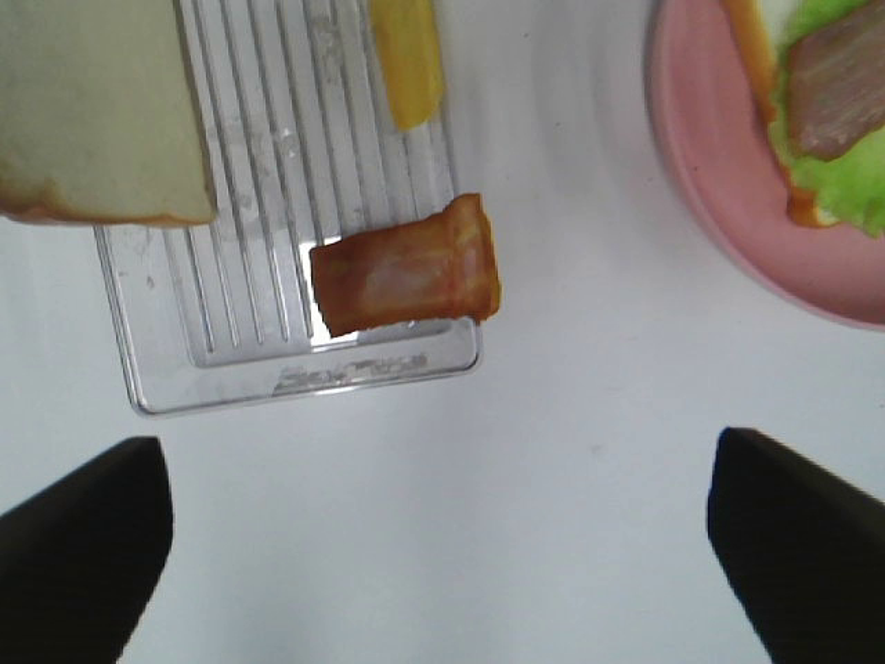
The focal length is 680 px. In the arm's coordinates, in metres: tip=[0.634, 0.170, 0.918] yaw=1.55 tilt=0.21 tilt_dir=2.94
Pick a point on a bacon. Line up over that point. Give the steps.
Bacon: at (429, 269)
Where the gripper would land: (415, 310)
Offset right in the picture ≈ 0.006 m
Offset up in the picture ≈ 0.019 m
Picture right, in the arm's axes = (cos(yaw), sin(yaw)) = (cos(1.55), sin(1.55)) = (0.021, 1.000)
Picture up, in the arm's axes = (-sin(yaw), cos(yaw)) = (-1.000, 0.021)
Move = offset right × picture right + offset up × picture up = 0.006 × (0.021, 1.000) + 0.019 × (-1.000, 0.021) = (-0.019, 0.006) m
Target = tip + move = (0.634, 0.170) + (-0.019, 0.006) = (0.615, 0.176) m
Distance to move = √((-0.019)² + 0.006²) = 0.01992 m
Lined up before the move (within 0.02 m)? 0.01992 < 0.02, so yes
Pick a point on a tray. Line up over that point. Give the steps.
Tray: at (219, 325)
Where the gripper would land: (415, 310)
Offset right in the picture ≈ -0.086 m
Offset up in the picture ≈ -0.009 m
Picture right, in the arm's axes = (cos(yaw), sin(yaw)) = (cos(1.55), sin(1.55)) = (0.021, 1.000)
Picture up, in the arm's axes = (-sin(yaw), cos(yaw)) = (-1.000, 0.021)
Move = offset right × picture right + offset up × picture up = -0.086 × (0.021, 1.000) + (-0.009) × (-1.000, 0.021) = (0.007, -0.086) m
Target = tip + move = (0.634, 0.170) + (0.007, -0.086) = (0.641, 0.084) m
Distance to move = √(0.007² + (-0.086)²) = 0.086 m
Lined up before the move (within 0.02 m)? 0.086 ≥ 0.02, so no
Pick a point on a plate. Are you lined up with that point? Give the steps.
Plate: at (827, 270)
Where the gripper would land: (415, 310)
Offset right in the picture ≈ 0.180 m
Offset up in the picture ≈ 0.022 m
Picture right, in the arm's axes = (cos(yaw), sin(yaw)) = (cos(1.55), sin(1.55)) = (0.021, 1.000)
Picture up, in the arm's axes = (-sin(yaw), cos(yaw)) = (-1.000, 0.021)
Move = offset right × picture right + offset up × picture up = 0.180 × (0.021, 1.000) + 0.022 × (-1.000, 0.021) = (-0.018, 0.180) m
Target = tip + move = (0.634, 0.170) + (-0.018, 0.180) = (0.616, 0.350) m
Distance to move = √((-0.018)² + 0.180²) = 0.181 m
Lined up (within 0.02 m)? 0.181 ≥ 0.02, so no
